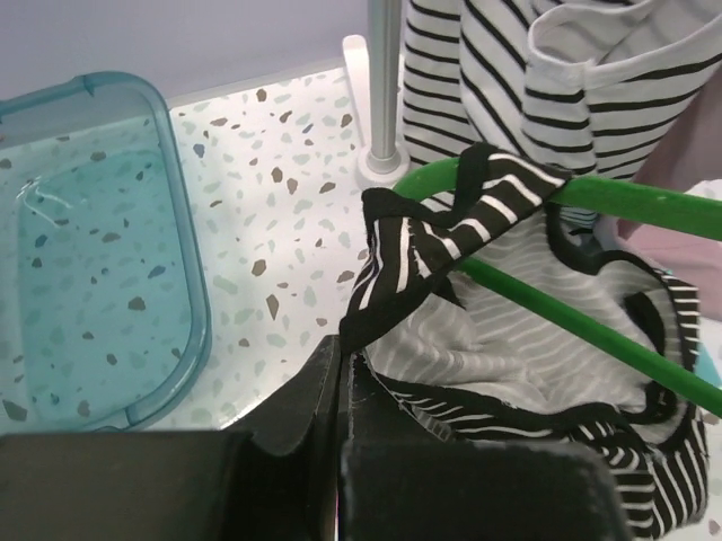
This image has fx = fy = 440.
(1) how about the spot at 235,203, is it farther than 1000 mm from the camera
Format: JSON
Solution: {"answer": false}
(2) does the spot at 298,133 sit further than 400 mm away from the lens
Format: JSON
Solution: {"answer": true}
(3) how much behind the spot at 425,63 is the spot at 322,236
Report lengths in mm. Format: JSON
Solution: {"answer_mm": 66}
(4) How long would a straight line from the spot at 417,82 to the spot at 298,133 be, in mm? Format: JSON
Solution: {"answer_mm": 162}
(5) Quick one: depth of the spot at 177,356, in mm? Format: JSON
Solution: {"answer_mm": 429}
